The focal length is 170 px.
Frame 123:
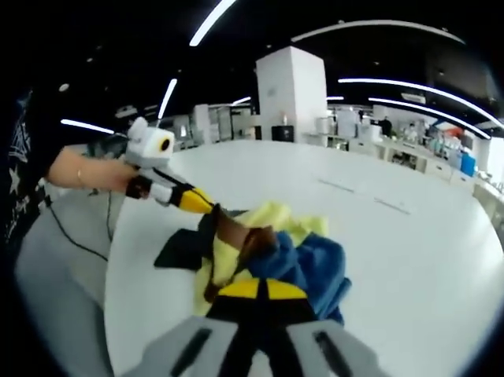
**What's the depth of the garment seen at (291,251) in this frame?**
158 millimeters.

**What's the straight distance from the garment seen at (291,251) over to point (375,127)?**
2522 millimeters.

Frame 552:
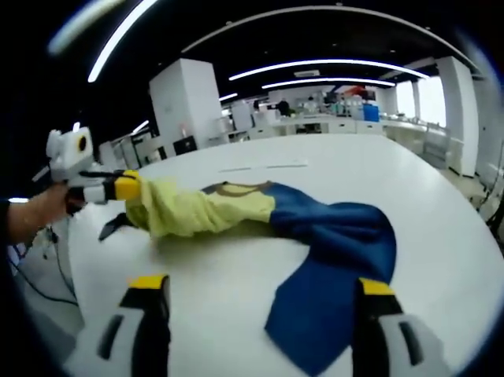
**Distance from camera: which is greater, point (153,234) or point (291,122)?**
Point (291,122).

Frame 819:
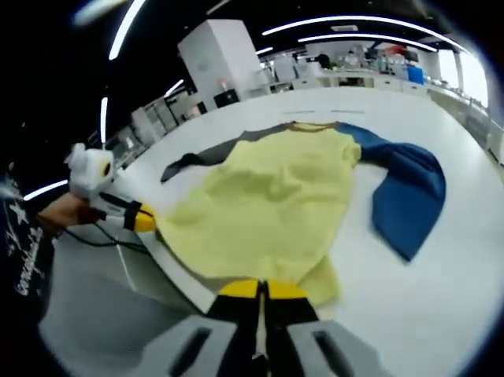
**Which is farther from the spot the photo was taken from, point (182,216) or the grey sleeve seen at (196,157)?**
The grey sleeve seen at (196,157).

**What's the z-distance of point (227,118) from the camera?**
801 millimeters.

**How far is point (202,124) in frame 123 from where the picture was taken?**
5421 millimeters.

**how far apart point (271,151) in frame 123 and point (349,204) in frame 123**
711 millimeters.

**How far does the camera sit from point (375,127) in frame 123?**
1724 millimeters.

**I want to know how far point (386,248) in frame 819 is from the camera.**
124 millimeters.

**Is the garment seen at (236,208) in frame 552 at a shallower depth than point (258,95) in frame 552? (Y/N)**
Y.

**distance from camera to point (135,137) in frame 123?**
187 millimeters.

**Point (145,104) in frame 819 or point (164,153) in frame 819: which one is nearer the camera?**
Point (164,153) in frame 819.

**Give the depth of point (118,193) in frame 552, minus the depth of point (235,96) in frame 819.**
-2223 millimeters.

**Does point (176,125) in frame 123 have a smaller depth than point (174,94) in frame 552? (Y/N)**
N.

